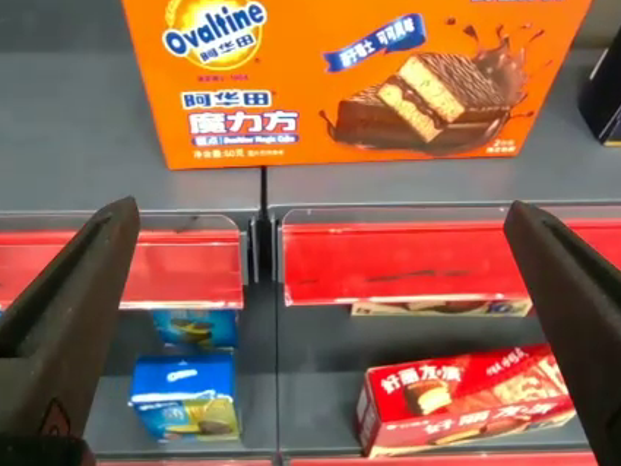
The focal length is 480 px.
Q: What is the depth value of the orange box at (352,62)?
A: 20.0 cm.
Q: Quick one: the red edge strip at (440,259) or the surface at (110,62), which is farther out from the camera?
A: The surface at (110,62).
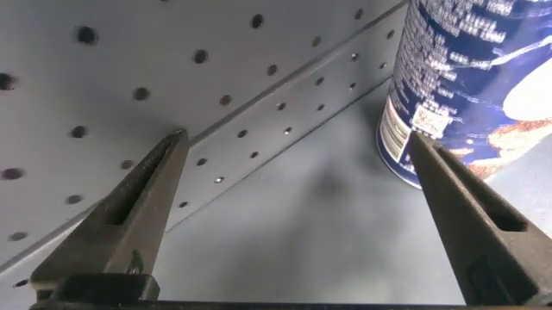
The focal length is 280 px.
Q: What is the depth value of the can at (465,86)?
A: 9.5 cm.
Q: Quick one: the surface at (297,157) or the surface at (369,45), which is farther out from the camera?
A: The surface at (297,157).
